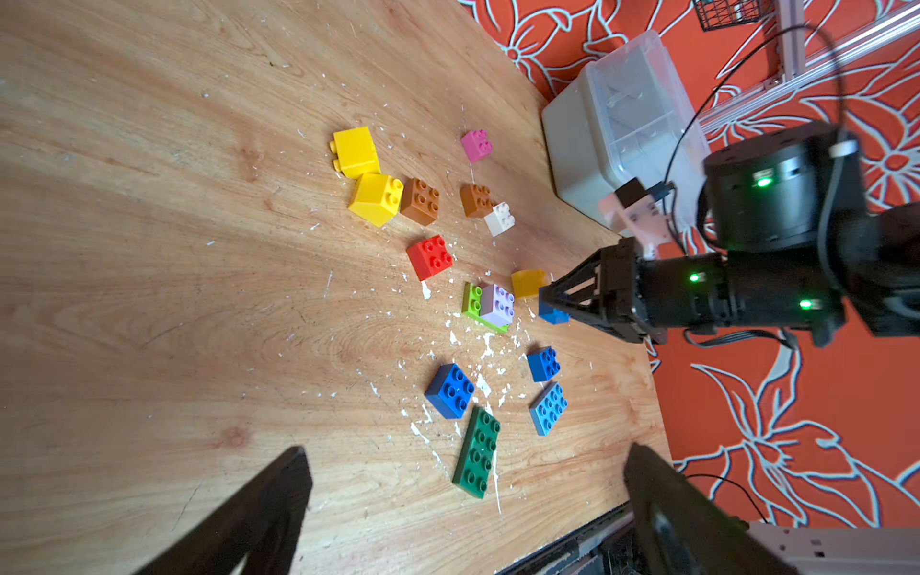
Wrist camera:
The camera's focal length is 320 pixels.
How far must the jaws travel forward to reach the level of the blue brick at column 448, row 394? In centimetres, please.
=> 13.7
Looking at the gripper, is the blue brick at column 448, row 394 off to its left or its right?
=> left
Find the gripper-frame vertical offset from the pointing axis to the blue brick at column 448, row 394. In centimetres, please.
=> down by 11.4
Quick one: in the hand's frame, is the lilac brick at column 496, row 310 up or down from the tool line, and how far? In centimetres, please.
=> down by 9.1
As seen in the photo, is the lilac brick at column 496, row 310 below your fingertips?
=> No
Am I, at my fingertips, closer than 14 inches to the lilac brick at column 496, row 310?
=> Yes
